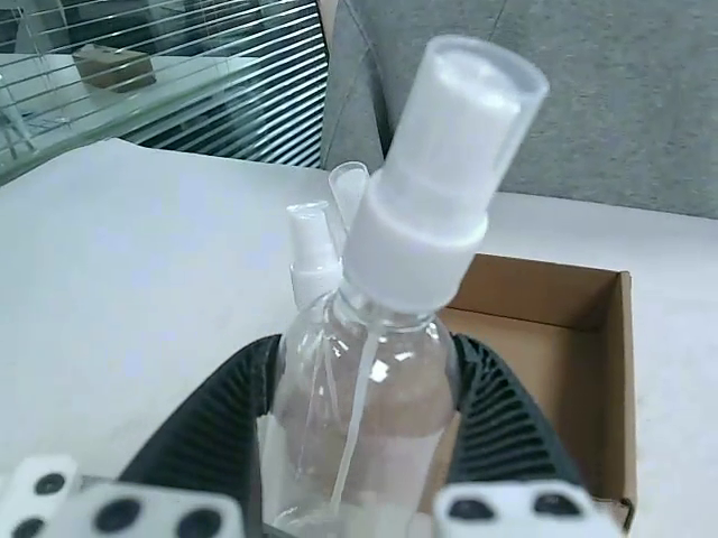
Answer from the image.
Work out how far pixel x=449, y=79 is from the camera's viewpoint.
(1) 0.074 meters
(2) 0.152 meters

1

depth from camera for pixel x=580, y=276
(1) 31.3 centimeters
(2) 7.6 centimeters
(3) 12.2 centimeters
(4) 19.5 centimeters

1

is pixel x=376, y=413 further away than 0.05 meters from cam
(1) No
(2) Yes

2

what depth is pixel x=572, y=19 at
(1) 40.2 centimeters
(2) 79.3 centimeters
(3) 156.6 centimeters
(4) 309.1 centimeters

1

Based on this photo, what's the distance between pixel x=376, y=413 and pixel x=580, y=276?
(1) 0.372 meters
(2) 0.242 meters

2

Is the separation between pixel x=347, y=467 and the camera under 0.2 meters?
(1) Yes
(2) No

1

